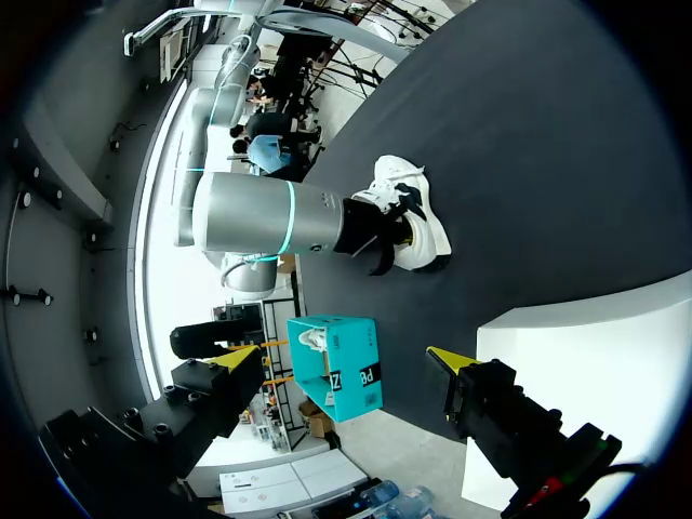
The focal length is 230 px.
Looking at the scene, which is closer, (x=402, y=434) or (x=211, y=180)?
(x=211, y=180)

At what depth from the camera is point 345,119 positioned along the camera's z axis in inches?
86.83

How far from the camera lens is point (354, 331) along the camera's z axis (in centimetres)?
59.6

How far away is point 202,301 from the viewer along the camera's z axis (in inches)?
112.69

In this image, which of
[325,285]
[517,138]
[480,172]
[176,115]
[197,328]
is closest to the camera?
[517,138]

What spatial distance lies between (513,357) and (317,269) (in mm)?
867

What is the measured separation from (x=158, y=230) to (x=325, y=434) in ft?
13.266

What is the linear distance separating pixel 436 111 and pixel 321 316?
0.785 meters

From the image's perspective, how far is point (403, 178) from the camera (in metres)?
0.430

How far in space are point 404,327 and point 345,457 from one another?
127.87 inches

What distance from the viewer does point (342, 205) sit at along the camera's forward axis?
11.92 inches

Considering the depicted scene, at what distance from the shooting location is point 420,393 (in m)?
0.472

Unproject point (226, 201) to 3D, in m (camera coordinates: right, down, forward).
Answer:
(-0.126, -0.068, 0.216)

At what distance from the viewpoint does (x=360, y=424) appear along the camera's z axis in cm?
214.9

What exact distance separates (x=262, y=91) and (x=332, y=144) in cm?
321.7

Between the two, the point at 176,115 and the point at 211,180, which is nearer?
the point at 211,180

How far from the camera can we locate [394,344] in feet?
1.845

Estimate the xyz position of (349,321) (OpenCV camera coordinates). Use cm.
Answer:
(1.7, 16.0, 63.3)

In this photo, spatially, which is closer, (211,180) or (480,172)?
(211,180)

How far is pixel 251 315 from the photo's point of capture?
106.97 inches

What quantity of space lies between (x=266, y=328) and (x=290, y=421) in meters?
1.858

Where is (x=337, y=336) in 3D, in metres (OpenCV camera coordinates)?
(-0.016, 0.185, 0.569)

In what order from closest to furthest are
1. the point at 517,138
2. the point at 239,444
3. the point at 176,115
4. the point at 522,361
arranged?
the point at 522,361 < the point at 517,138 < the point at 239,444 < the point at 176,115
